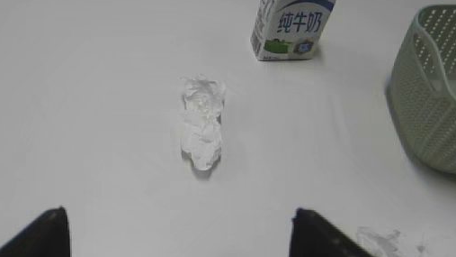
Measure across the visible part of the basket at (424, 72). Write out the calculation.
Real size ≈ 14.2 cm
Opposite edges: (423, 8), (423, 162)
Size in pixels = 162 − 8 = 154 px
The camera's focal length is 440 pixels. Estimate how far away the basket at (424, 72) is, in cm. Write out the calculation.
Distance from the camera = focal length × real size ÷ size in pixels = 440 × 14.2 ÷ 154 = 40.6 cm
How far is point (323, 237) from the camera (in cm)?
9.9
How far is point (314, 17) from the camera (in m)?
0.45
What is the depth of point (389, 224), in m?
0.38
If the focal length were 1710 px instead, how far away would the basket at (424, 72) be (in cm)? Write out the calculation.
Distance from the camera = focal length × real size ÷ size in pixels = 1710 × 14.2 ÷ 154 = 157.7 cm
